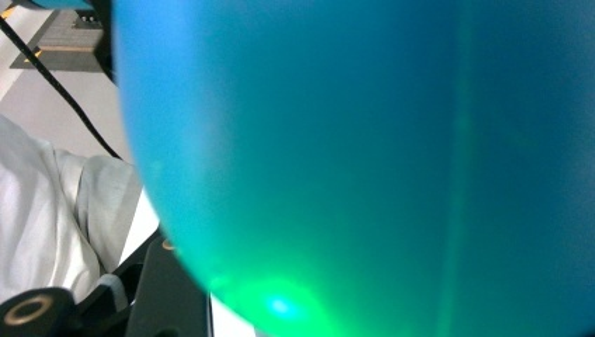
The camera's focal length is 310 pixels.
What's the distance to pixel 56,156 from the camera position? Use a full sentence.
By my estimate, pixel 56,156 is 0.39 m from the camera.

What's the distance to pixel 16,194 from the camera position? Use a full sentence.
By my estimate, pixel 16,194 is 0.31 m from the camera.

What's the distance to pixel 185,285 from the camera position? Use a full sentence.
By my estimate, pixel 185,285 is 0.06 m from the camera.

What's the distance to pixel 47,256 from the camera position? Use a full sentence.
By my estimate, pixel 47,256 is 0.32 m from the camera.

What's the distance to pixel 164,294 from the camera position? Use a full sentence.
By my estimate, pixel 164,294 is 0.06 m from the camera.

